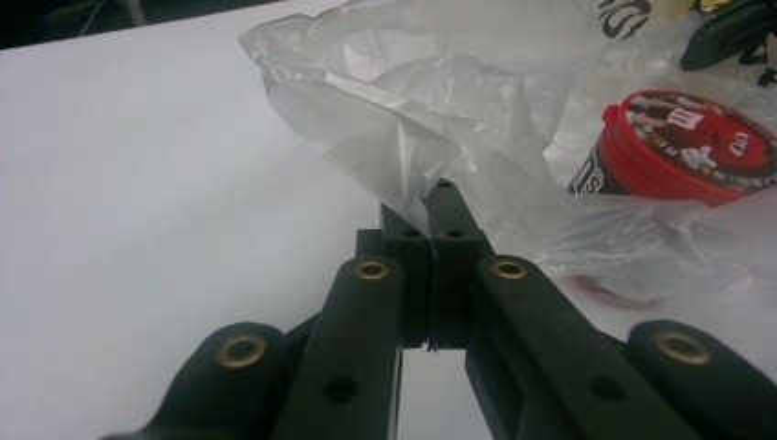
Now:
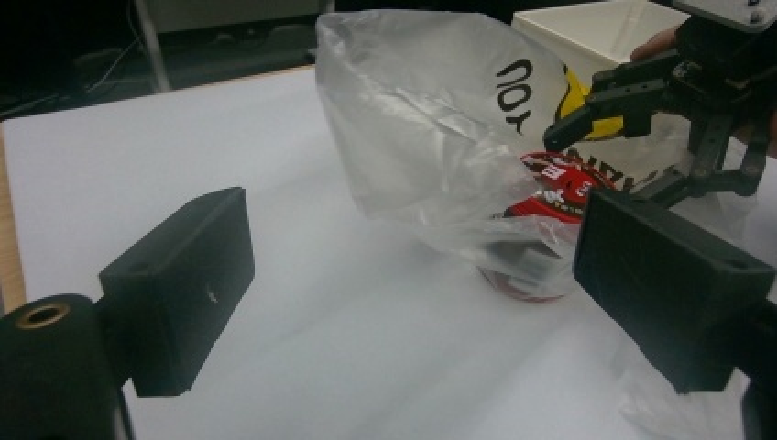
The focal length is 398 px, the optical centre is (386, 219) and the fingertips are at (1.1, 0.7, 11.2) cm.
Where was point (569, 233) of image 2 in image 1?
[718, 223]
